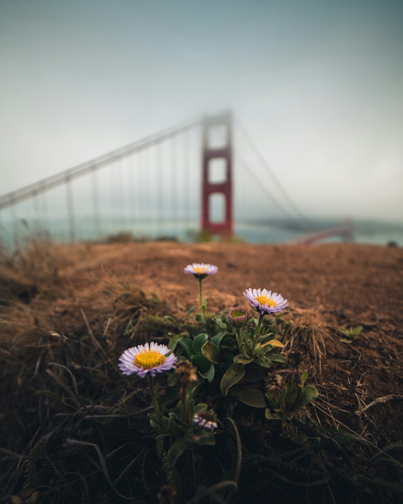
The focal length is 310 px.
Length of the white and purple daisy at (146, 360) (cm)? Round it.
4 centimeters
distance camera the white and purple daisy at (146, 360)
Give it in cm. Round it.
23 centimeters
